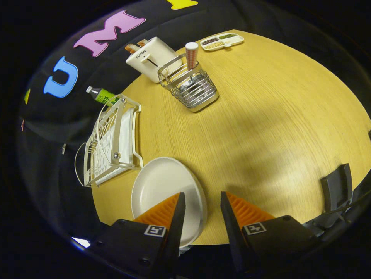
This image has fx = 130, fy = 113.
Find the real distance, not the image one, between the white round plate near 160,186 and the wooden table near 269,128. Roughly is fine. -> 9 inches
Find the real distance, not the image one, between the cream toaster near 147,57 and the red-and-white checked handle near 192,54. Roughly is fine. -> 10 inches
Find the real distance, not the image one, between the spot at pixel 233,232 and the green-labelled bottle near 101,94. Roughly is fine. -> 23 inches
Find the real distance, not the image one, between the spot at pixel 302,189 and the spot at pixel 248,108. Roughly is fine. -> 7 inches
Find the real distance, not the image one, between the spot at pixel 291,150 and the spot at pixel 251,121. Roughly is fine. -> 3 inches
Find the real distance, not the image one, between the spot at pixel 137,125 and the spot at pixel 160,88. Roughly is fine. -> 6 inches
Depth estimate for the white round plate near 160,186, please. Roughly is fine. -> 9 inches
